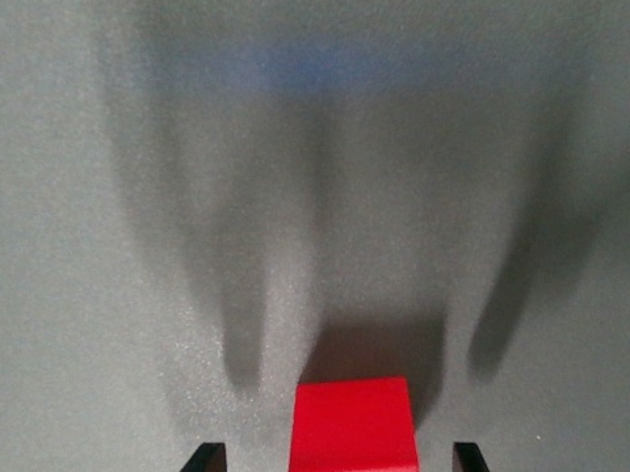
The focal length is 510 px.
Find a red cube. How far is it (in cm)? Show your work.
Position in the image: (353, 466)
Endpoints: (289, 467), (416, 457)
Size in the image = sqrt((416 - 289)**2 + (467 - 457)**2) = 127 px
True size ~ 3.3 cm
Distance = focal length * true size / size in the image = 510 * 3.3 / 127 = 13.3 cm
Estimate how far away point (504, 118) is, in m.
0.118
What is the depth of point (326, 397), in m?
0.155
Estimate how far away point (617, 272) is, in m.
0.142
